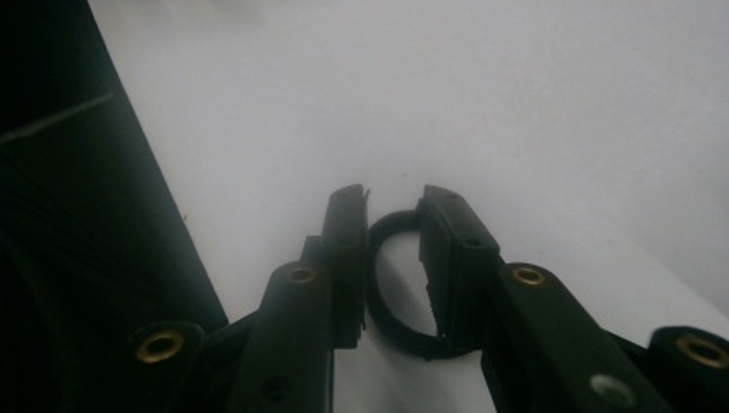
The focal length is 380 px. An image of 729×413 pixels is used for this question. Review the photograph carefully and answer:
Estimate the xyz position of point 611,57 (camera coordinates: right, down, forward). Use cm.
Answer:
(12.1, -7.2, 18.1)

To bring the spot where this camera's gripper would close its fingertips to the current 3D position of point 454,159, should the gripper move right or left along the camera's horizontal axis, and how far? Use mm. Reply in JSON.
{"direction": "right", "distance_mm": 27}

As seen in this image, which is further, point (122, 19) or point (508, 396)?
point (122, 19)

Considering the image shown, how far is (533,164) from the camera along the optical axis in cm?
14.6

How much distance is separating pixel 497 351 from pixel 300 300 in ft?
0.124

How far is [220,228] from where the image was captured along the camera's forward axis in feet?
0.448

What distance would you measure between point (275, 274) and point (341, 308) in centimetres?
1.5

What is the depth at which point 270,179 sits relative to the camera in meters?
0.148

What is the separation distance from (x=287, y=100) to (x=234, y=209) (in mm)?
60

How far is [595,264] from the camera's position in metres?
0.121

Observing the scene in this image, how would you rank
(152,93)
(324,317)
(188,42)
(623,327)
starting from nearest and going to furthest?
1. (324,317)
2. (623,327)
3. (152,93)
4. (188,42)

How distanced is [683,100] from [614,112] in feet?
0.107

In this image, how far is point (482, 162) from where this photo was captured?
0.483ft

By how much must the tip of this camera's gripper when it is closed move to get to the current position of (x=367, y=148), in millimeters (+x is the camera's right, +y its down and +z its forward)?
(-8, -30, 41)

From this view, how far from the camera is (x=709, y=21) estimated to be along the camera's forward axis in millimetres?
194

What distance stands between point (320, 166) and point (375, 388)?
8.3cm

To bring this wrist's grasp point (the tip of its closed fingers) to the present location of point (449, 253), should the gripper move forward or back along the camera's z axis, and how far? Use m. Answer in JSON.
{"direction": "back", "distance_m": 0.036}

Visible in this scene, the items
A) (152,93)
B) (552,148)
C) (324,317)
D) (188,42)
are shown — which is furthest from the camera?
(188,42)

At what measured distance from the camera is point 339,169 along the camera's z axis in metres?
0.148

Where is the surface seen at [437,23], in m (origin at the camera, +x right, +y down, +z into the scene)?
(0.040, -0.100, 0.203)

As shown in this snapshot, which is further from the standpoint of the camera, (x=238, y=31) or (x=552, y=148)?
(x=238, y=31)

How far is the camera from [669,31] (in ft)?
0.627

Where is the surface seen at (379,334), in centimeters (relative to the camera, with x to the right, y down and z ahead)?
(0.5, 3.9, 11.4)

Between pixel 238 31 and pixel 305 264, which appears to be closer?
pixel 305 264

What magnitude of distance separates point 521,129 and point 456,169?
36 mm

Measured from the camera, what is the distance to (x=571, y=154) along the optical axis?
148 mm

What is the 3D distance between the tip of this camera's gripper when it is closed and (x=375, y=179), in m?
0.036
